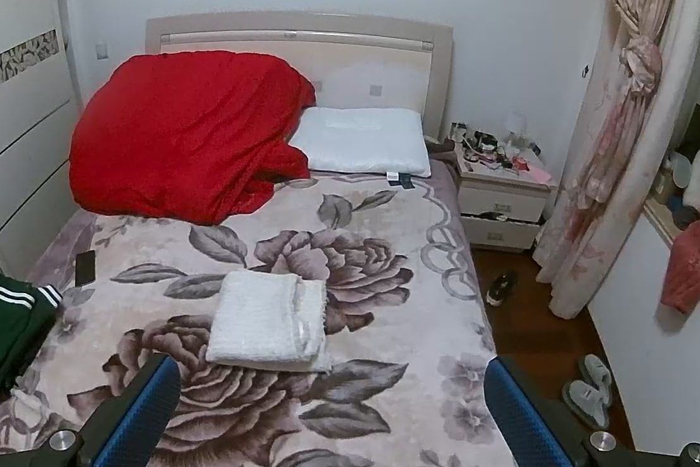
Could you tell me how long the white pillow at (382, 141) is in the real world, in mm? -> 524 mm
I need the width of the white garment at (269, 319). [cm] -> 24.5 cm
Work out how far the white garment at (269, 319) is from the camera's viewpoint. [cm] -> 83.9 cm
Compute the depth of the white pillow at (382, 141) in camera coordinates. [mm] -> 1519 mm
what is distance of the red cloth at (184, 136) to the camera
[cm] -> 121.6 cm
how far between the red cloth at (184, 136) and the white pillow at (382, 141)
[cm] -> 75.6 cm
